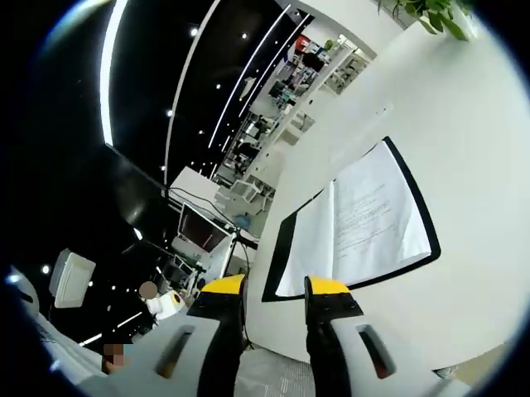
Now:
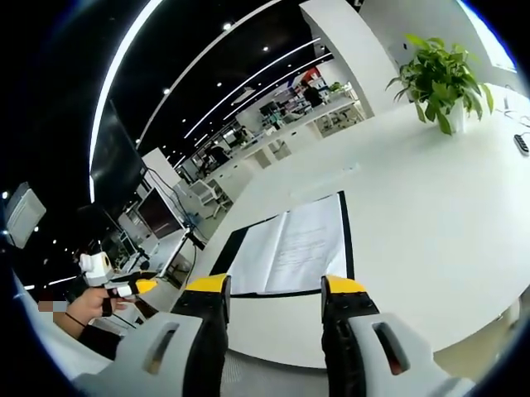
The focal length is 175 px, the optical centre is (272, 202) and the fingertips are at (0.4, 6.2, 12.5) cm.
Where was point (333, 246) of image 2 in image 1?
[402, 207]
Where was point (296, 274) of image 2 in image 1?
[365, 255]
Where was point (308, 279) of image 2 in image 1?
[382, 258]
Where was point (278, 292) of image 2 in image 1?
[349, 283]
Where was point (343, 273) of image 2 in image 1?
[424, 241]
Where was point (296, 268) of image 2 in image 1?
[365, 247]
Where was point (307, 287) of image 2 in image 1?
[384, 270]
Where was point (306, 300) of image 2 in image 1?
[388, 286]
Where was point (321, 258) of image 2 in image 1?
[392, 226]
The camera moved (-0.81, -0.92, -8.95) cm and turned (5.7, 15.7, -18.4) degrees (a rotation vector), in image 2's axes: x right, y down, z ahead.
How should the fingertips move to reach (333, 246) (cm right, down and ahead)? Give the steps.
Match in image 1: (402, 207)
Lens distortion: too large to triangulate
Depth ≈ 35.1 cm
Right of the camera ≈ 13.1 cm
Down from the camera ≈ 9.6 cm
From the fingertips = (right, down, depth) - fingertips = (13.1, 9.6, 35.1) - (0.4, 6.2, 12.5) = (12.7, 3.4, 22.6) cm
Between the fingers? no
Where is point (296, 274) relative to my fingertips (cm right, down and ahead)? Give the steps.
Match in image 1: (365, 255)
Lens distortion: too large to triangulate
Depth ≈ 35.1 cm
Right of the camera ≈ 5.1 cm
Down from the camera ≈ 15.5 cm
From the fingertips = (right, down, depth) - fingertips = (5.1, 15.5, 35.1) - (0.4, 6.2, 12.5) = (4.7, 9.3, 22.6) cm
Between the fingers? no
